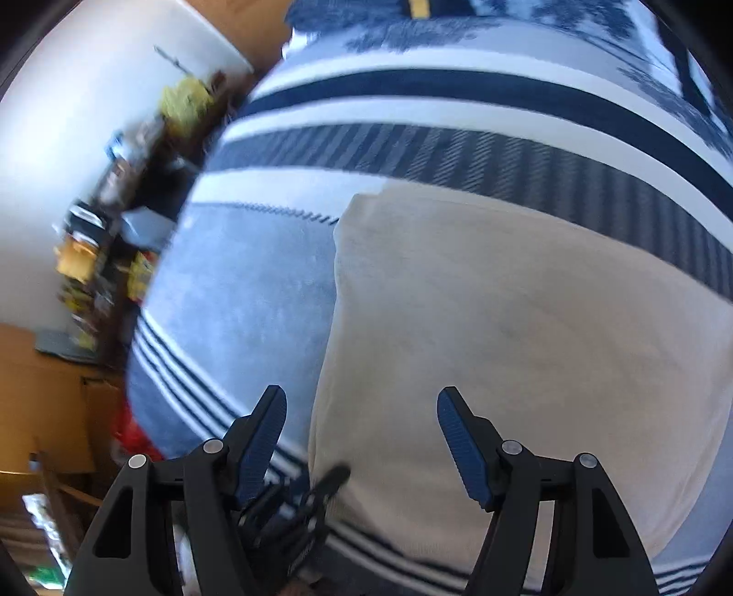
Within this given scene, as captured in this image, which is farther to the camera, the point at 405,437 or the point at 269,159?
the point at 269,159

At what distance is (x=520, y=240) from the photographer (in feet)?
0.80

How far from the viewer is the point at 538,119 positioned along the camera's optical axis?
0.25 m

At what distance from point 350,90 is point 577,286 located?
48.2 cm

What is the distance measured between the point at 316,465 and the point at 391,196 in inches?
12.46

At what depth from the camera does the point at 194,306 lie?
0.39 meters

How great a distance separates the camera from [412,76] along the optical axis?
34.7 centimetres

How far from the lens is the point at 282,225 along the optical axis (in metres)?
0.37

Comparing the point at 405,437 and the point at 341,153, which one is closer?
the point at 405,437

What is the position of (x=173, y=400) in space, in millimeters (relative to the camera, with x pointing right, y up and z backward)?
(-313, -138, -372)

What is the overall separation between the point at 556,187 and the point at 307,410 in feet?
1.23

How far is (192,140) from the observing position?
962 mm

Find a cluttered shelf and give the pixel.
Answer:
(114, 206)

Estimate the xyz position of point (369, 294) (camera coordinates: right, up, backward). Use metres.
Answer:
(0.005, 0.023, -0.291)

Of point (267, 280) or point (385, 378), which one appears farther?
point (267, 280)

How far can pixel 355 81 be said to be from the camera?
395 mm

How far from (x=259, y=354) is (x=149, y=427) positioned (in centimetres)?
30.7

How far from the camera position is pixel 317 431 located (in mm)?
279
